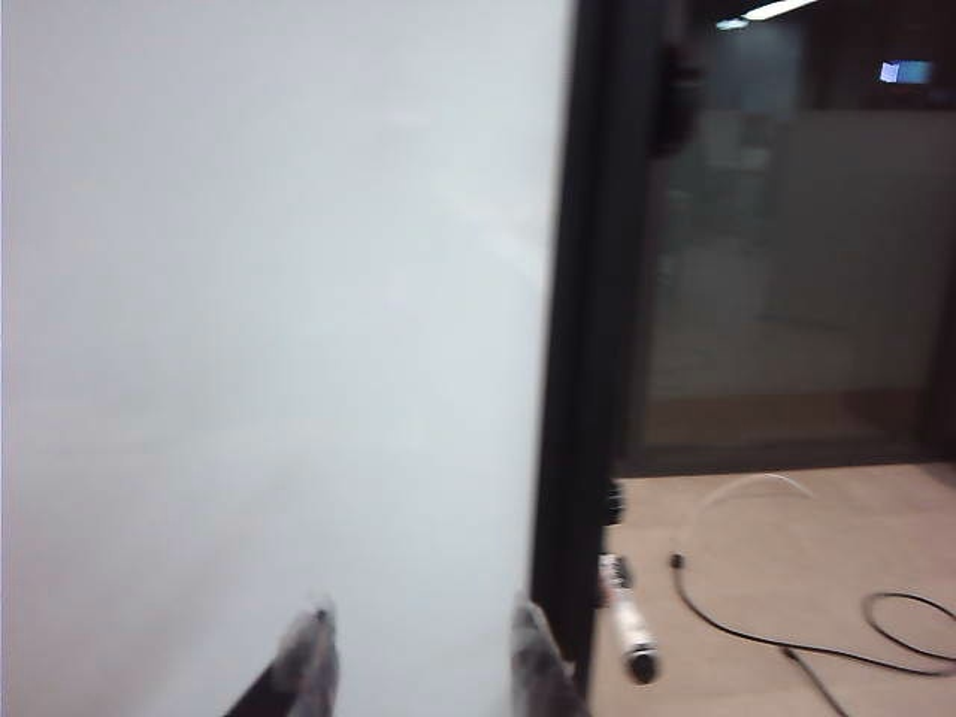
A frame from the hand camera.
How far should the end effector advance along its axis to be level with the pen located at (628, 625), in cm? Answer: 16.2
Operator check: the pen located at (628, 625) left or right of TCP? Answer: right
